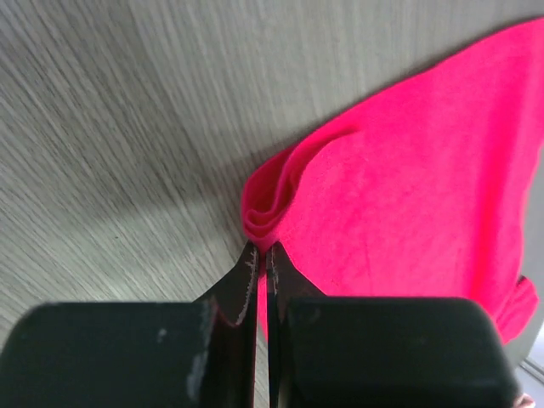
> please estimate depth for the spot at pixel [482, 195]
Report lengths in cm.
Around 29.8 centimetres.
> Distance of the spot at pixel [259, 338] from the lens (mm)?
That's 83 millimetres.
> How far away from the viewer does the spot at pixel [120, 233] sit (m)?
The depth is 0.145 metres.
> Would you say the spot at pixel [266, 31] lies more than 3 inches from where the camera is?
Yep
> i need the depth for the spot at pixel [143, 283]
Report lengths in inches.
Estimated at 6.4 inches.
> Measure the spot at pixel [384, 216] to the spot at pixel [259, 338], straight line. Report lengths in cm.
Looks like 17.1 centimetres.
